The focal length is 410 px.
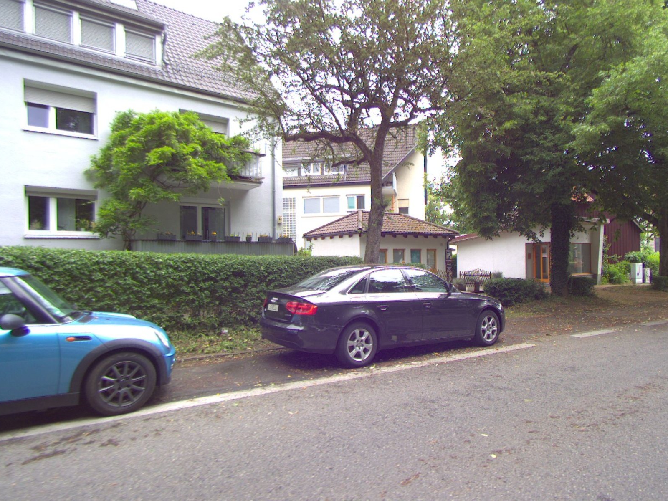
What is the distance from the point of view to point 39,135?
12.0 meters

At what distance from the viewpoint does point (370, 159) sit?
1036 cm

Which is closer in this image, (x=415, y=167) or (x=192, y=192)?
(x=192, y=192)

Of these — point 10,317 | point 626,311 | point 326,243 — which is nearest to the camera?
point 10,317

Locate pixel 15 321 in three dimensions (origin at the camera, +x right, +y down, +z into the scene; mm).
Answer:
(-2719, 581, 3634)

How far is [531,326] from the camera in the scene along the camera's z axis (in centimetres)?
878

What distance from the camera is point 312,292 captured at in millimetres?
5565

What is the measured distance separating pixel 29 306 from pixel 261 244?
10.0 meters

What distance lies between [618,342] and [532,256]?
19.3 metres

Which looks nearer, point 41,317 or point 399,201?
point 41,317

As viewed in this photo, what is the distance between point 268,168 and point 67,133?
6413mm

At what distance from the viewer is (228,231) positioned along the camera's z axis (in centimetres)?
1312

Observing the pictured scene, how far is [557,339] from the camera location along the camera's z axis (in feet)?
24.4

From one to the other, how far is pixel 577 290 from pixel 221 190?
1351cm

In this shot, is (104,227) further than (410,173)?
No

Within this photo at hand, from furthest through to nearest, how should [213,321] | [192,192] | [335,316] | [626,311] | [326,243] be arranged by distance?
[326,243] → [192,192] → [626,311] → [213,321] → [335,316]

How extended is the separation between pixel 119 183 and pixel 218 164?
3.29 meters

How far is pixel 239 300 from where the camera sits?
25.4ft

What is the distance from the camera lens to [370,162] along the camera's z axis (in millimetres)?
10289

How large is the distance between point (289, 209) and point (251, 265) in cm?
2320

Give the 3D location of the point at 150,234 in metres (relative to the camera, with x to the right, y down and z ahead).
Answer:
(-5.94, -0.51, 13.65)

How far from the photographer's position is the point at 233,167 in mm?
13681

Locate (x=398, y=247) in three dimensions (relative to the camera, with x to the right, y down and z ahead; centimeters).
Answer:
(319, -14, 2017)
